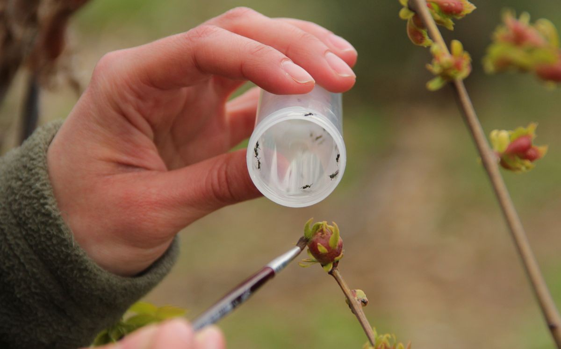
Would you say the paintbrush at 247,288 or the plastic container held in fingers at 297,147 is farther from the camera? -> The plastic container held in fingers
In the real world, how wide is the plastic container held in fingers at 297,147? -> ~1.5 in
